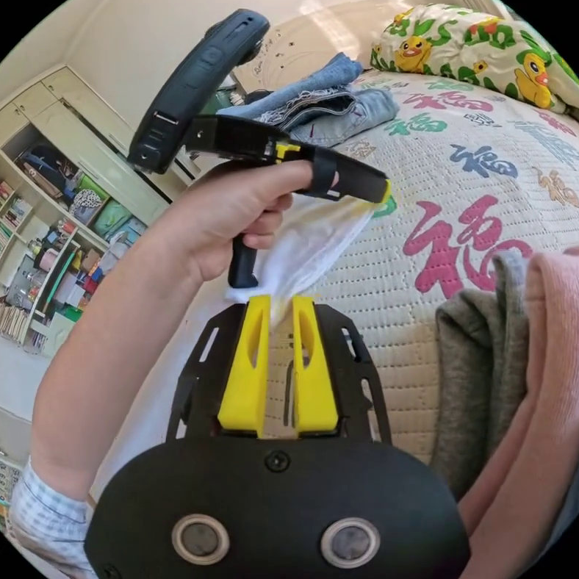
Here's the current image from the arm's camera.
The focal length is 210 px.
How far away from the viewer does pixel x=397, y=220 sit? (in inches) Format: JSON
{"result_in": 8.5}
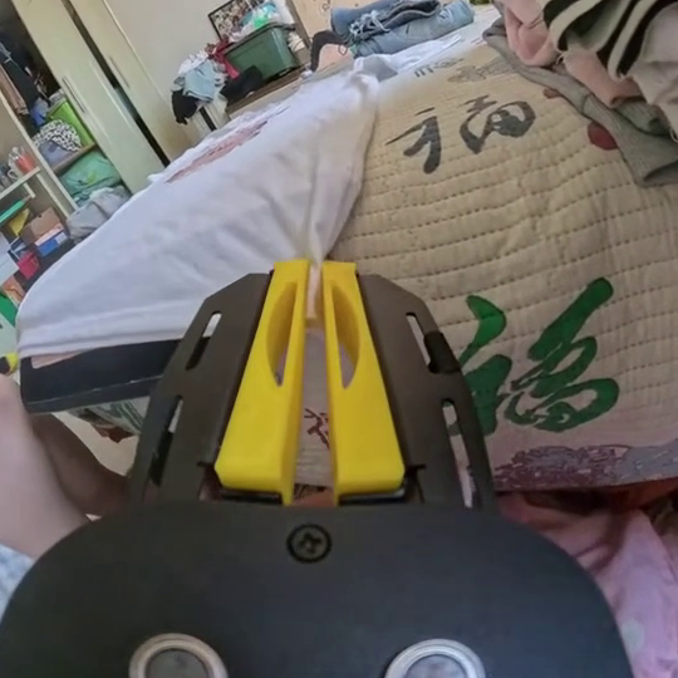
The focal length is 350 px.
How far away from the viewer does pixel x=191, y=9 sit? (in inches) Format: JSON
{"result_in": 79.9}
